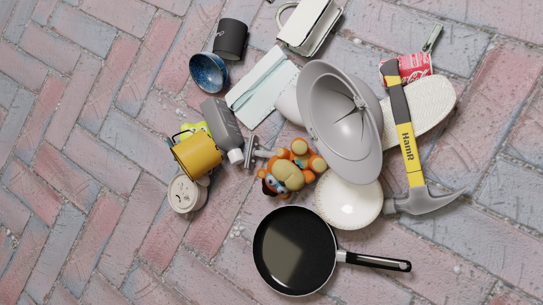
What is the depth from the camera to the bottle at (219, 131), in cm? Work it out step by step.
Edges: (211, 96), (239, 164)
Actual span parallel to the image plane ≈ 18.5 cm
Span in pixels = √((239 − 211)² + (164 − 96)²) = 74 px
Focal length ≈ 390 px
Depth = focal length × actual span ÷ span in pixels = 390 × 18.5 ÷ 74 = 97.5 cm
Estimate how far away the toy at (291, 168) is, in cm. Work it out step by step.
Edges: (264, 194), (312, 150)
Actual span parallel to the image plane ≈ 14.9 cm
Span in pixels = √((312 − 264)² + (194 − 150)²) = 65 px
Depth = focal length × actual span ÷ span in pixels = 390 × 14.9 ÷ 65 = 89.4 cm
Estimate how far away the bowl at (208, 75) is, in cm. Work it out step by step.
Edges: (208, 52), (208, 93)
Actual span parallel to the image plane ≈ 10.9 cm
Span in pixels = 93 − 52 = 41 px
Depth = focal length × actual span ÷ span in pixels = 390 × 10.9 ÷ 41 = 103.7 cm
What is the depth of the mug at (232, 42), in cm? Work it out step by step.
Edges: (235, 19), (225, 59)
Actual span parallel to the image plane ≈ 11.0 cm
Span in pixels = √((235 − 225)² + (59 − 19)²) = 41 px
Depth = focal length × actual span ÷ span in pixels = 390 × 11.0 ÷ 41 = 104.6 cm
